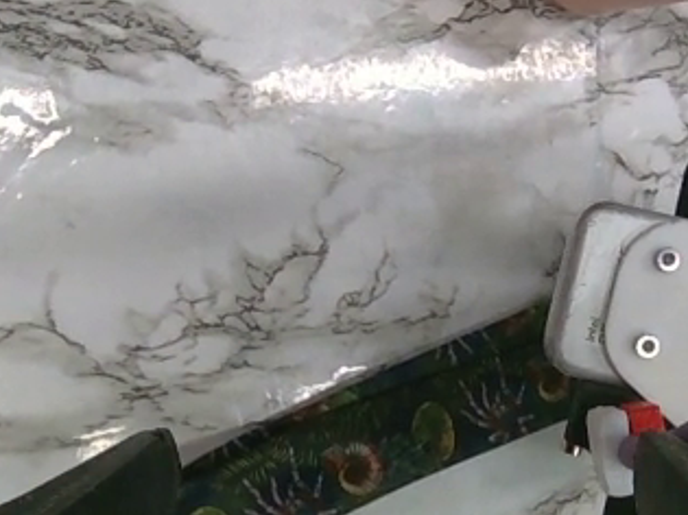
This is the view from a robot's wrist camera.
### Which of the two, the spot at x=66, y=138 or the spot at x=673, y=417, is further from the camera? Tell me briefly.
The spot at x=66, y=138, I'd say.

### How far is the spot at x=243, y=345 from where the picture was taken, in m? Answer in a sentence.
That's 0.306 m.

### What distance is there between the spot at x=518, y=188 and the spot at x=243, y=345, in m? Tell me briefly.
Just about 0.123 m.

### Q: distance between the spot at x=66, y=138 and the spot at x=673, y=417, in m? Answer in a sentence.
It comes to 0.202 m.

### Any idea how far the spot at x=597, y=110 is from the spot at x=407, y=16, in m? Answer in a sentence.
It comes to 0.089 m.

